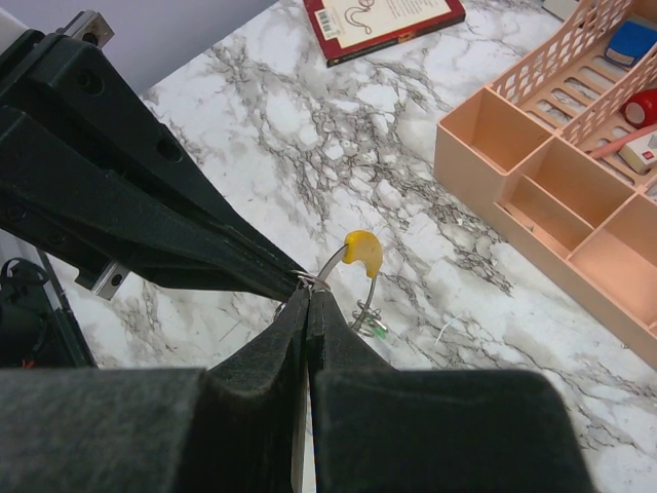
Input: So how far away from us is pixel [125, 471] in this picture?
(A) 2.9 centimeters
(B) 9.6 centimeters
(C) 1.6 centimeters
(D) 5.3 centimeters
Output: A
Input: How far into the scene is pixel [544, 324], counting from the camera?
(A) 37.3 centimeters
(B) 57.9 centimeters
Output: A
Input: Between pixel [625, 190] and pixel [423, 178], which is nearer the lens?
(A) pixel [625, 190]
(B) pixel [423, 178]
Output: A
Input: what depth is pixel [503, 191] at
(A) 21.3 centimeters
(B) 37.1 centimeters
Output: B
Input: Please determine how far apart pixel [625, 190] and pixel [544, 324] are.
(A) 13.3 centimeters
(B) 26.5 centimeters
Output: A
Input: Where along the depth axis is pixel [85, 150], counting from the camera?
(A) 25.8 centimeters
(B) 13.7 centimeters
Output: B
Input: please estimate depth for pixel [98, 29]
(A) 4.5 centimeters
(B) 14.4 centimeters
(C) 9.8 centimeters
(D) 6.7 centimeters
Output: B
